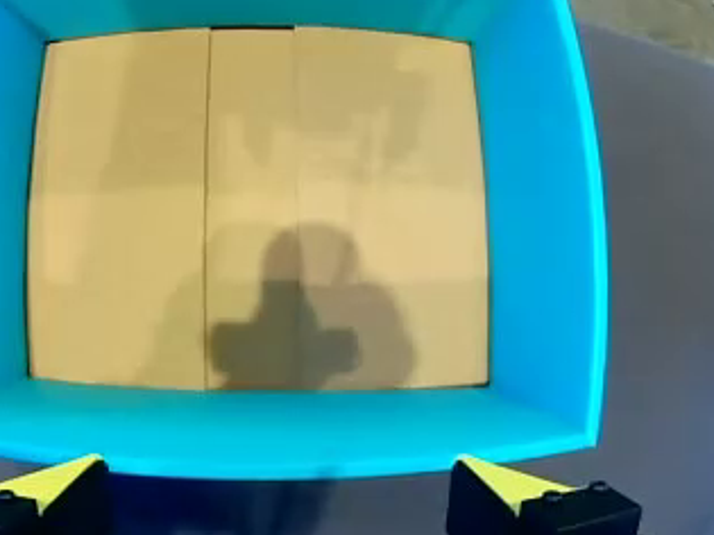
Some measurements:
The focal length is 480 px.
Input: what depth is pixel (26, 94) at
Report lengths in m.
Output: 0.289 m
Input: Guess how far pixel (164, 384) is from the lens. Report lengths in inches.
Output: 12.6 in
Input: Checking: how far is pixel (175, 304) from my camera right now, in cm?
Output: 32.2 cm
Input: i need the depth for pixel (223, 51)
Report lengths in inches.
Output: 13.1 in
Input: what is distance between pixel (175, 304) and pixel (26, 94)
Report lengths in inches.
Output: 8.2 in
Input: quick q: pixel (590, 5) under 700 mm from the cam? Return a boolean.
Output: false
